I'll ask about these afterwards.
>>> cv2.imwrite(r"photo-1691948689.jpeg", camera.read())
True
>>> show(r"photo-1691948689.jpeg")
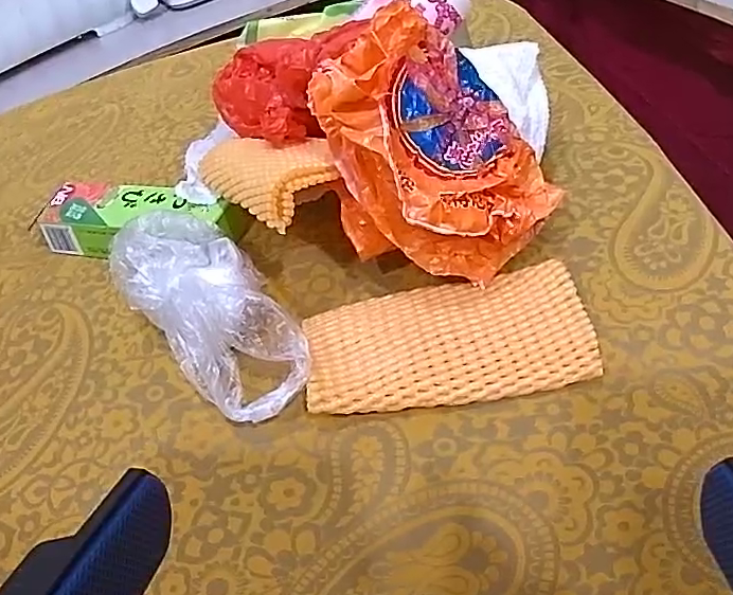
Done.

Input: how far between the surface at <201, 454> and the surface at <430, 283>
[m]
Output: 0.144 metres.
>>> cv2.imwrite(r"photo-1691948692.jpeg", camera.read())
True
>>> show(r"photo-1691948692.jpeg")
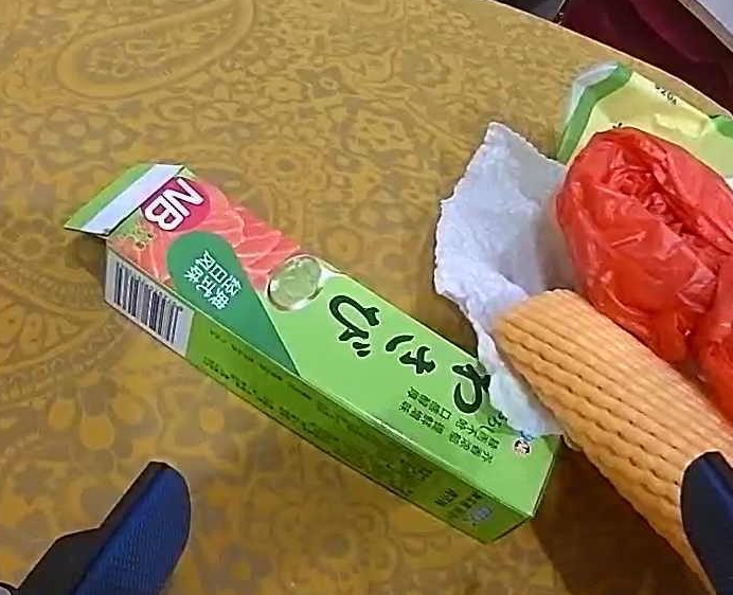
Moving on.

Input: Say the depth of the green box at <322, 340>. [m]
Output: 0.186 metres.
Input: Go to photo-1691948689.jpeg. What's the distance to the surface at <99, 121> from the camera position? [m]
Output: 0.562 metres.
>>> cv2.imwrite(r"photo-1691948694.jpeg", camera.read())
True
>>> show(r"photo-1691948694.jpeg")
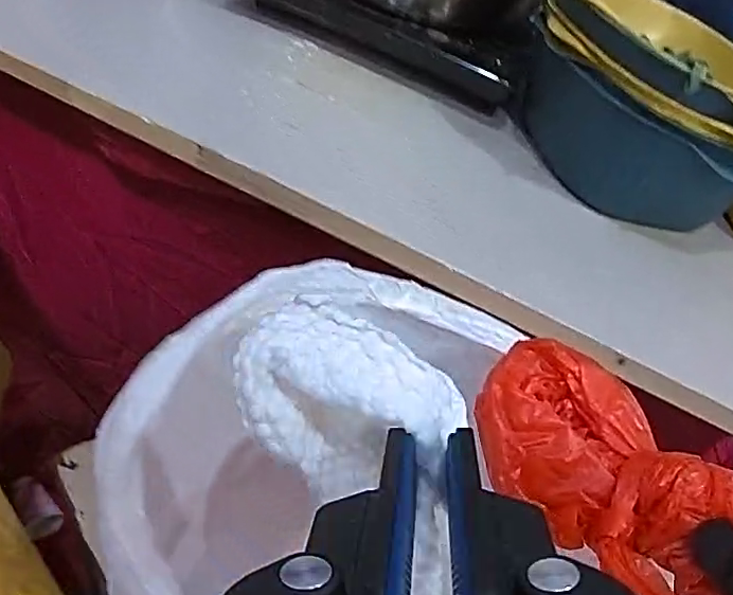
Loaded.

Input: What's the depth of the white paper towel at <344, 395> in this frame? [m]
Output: 0.147 metres.
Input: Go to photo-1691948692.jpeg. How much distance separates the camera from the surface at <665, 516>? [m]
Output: 0.153 metres.
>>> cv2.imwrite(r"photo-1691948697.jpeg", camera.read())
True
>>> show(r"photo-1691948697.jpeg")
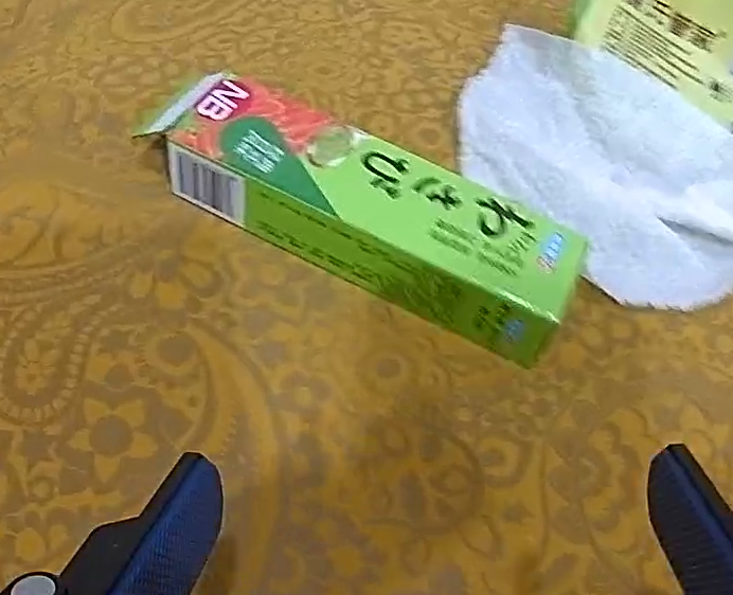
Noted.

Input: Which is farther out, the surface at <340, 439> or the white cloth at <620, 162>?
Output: The white cloth at <620, 162>.
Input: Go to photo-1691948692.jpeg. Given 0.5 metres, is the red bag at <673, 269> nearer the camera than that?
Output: Yep.
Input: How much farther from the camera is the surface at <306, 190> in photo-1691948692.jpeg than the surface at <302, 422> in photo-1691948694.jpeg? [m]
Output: 0.110 metres.
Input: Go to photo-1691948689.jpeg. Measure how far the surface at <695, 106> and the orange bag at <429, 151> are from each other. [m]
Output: 0.558 metres.
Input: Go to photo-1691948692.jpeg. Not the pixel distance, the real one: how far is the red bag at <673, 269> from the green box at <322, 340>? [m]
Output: 0.111 metres.
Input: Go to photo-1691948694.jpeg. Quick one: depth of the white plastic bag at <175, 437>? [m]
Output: 0.243 metres.
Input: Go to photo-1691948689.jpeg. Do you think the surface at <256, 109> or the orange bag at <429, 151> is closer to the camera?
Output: The orange bag at <429, 151>.
